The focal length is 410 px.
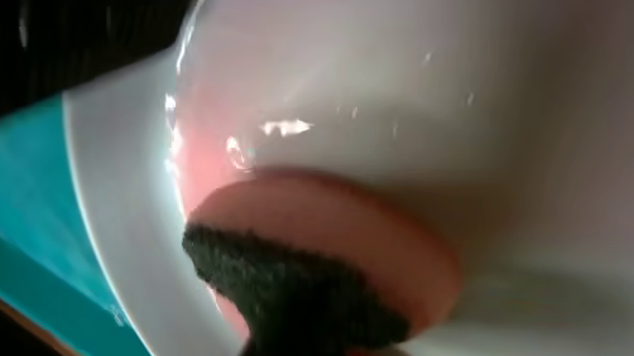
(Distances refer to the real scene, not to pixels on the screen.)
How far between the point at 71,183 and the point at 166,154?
0.171ft

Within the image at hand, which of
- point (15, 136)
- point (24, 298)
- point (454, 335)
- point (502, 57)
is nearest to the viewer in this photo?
point (502, 57)

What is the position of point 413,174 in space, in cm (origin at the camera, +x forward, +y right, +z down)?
(7.4, 1.7, -0.1)

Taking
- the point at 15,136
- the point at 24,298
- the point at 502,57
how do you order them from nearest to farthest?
the point at 502,57 < the point at 15,136 < the point at 24,298

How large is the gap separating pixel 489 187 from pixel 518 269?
0.018m

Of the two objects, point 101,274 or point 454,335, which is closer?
point 454,335

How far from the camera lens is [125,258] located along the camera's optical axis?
117 mm

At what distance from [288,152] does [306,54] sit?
0.063ft

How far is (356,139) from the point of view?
0.075 meters

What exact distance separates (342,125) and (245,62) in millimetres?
23

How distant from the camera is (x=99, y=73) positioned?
0.200 ft

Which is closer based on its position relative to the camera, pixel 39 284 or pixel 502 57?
pixel 502 57

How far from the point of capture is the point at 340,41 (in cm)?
7.0

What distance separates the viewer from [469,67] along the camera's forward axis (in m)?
0.064

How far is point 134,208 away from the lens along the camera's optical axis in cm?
10.8

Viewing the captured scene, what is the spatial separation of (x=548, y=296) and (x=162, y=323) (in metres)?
0.107

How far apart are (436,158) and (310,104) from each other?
0.025m

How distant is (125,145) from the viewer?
0.099 meters

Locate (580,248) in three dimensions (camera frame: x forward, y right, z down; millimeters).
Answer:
(70, 44, 12)

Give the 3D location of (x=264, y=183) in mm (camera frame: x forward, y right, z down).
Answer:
(82, -11, 1)

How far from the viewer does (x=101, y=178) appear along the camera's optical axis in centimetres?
10.5

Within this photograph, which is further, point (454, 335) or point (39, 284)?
point (39, 284)

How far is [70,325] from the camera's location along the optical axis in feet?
0.513
